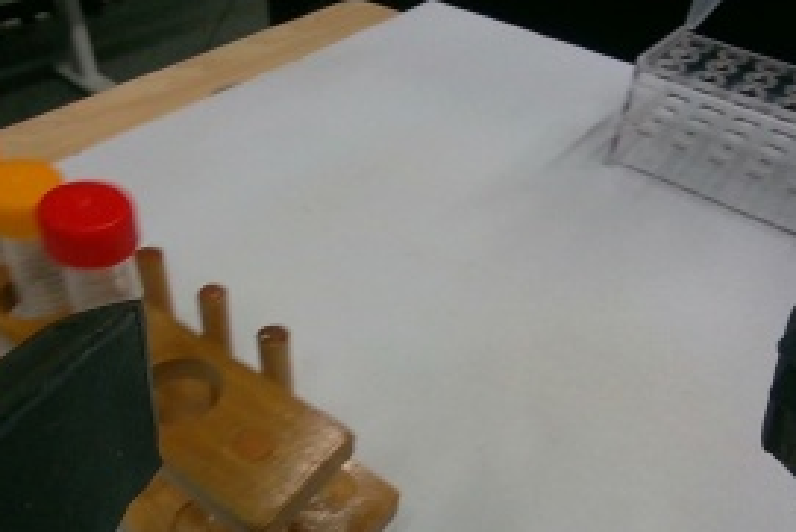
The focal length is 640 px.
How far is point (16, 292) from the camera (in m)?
0.179
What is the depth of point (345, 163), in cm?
41.0
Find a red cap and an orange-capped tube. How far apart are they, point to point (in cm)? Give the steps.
Red cap: at (86, 216), depth ≈ 14.3 cm
Orange-capped tube: at (13, 183), depth ≈ 15.9 cm
Offset across the image ≈ 2.9 cm
Depth offset = 15.9 - 14.3 = 1.6 cm
Distance = sqrt(offset across the image^2 + depth offset^2) = sqrt(2.9^2 + 1.6^2) = 3.3 cm
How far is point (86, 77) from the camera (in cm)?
167.0
